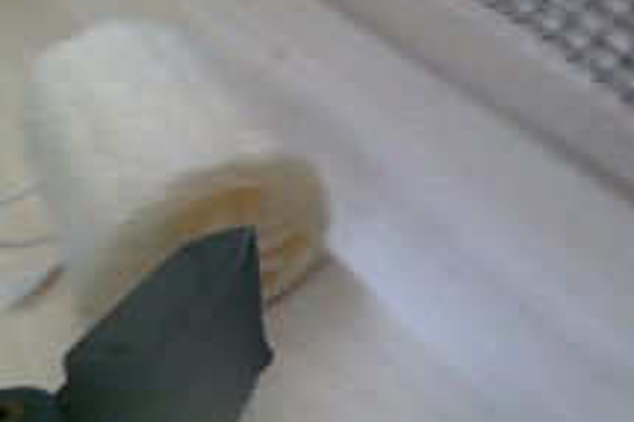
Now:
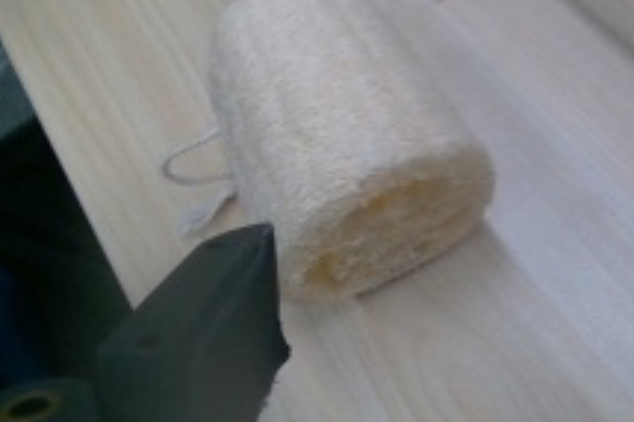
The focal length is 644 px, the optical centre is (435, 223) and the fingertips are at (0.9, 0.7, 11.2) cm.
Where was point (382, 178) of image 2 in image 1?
[193, 183]
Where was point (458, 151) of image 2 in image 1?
[277, 159]
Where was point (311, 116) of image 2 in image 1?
[118, 134]
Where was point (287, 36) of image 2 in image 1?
[98, 69]
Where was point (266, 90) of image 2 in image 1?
[73, 118]
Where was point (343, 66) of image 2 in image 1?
[155, 89]
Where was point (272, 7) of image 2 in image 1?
[85, 48]
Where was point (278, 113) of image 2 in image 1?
[85, 137]
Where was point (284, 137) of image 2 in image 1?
[90, 158]
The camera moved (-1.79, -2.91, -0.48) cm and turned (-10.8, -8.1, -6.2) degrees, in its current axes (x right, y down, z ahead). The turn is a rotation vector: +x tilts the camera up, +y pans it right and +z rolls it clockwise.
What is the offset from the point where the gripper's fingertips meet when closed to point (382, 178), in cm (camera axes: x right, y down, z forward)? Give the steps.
Same point in image 1: (193, 183)
Lens distortion: small
Corrected for the turn = (193, 183) rotated by (10.8, 8.1, 6.2) degrees = (298, 41)
Parallax in y = 41 - 178 = -137 px
Pixels from centre = 41 - 223 = -182 px
Depth = (focal length * move down - pixels from centre * move ahead) / parallax = (644 * (-2.91) - (-182) * (-0.48)) / (-137) = (-1874.04 - 87.36) / (-137) = -1961.4 / (-137) = 14.3 cm
Right of the camera = (x - centre x) * depth / focal length = (382 - 435) * 14.3 / 644 = -1.2 cm
Down from the camera = (y - centre y) * depth / focal length = (178 - 223) * 14.3 / 644 = -1.0 cm
From the fingertips = (right, down, depth) - fingertips = (-1.2, -1.0, 14.3) - (0.9, 0.7, 11.2) = (-2.1, -1.7, 3.1) cm
Between the fingers? no
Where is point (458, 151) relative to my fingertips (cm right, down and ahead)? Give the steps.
Same point in image 1: (277, 159)
Lens distortion: small
Corrected for the turn = (277, 159) rotated by (10.8, 8.1, 6.2) degrees = (381, 23)
Parallax in y = 23 - 151 = -128 px
Pixels from centre = 23 - 223 = -200 px
Depth = (focal length * move down - pixels from centre * move ahead) / parallax = (644 * (-2.91) - (-200) * (-0.48)) / (-128) = (-1874.04 - 96) / (-128) = -1970.04 / (-128) = 15.4 cm
Right of the camera = (x - centre x) * depth / focal length = (458 - 435) * 15.4 / 644 = 0.5 cm
Down from the camera = (y - centre y) * depth / focal length = (151 - 223) * 15.4 / 644 = -1.7 cm
From the fingertips = (right, down, depth) - fingertips = (0.5, -1.7, 15.4) - (0.9, 0.7, 11.2) = (-0.4, -2.4, 4.2) cm
Between the fingers? no
